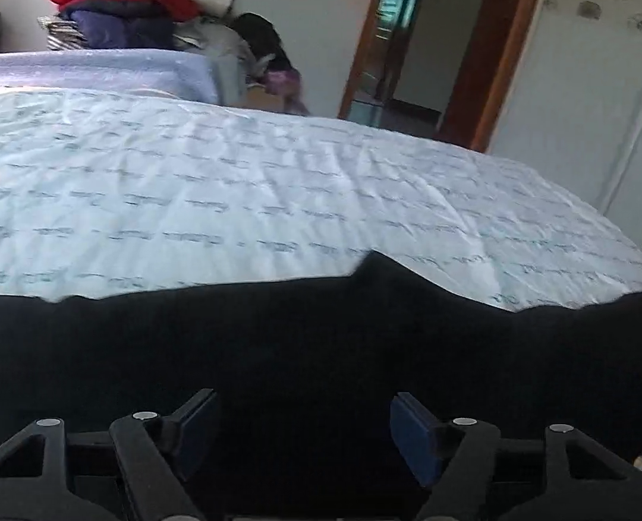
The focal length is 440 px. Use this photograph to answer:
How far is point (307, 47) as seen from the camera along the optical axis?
2.46 metres

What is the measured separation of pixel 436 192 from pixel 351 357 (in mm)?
390

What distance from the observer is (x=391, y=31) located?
4.11m

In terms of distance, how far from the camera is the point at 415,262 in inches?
16.74

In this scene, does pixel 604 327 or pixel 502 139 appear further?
pixel 502 139

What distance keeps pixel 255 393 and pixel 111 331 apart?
0.313 ft

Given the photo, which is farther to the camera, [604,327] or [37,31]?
[37,31]

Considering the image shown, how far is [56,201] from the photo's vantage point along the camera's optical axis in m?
0.36

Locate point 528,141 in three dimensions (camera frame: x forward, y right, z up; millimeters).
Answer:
(1492, 772, 457)

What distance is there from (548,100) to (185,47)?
5.211 feet

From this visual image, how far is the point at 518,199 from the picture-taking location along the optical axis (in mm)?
690

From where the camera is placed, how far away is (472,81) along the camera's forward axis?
2399mm

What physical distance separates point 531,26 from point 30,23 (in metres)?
2.71

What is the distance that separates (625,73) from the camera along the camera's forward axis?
3.259 feet

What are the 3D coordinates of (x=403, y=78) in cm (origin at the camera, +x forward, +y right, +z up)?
(415.7, 83.3, 183.8)

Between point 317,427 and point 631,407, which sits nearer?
point 317,427

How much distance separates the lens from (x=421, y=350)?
300mm

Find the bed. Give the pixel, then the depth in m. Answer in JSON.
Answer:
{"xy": [199, 193], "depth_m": 0.440}
